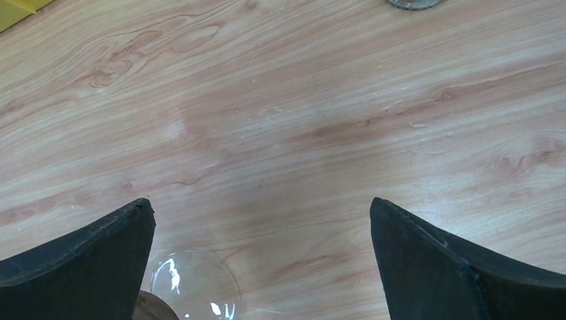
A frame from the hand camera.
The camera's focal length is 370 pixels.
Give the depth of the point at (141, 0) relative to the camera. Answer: About 12.1in
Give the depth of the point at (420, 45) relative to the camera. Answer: About 10.2in
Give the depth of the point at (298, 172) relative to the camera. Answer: About 11.0in
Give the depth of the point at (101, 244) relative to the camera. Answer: About 3.9in
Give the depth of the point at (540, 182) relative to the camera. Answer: About 9.7in
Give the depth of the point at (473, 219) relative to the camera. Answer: About 10.0in
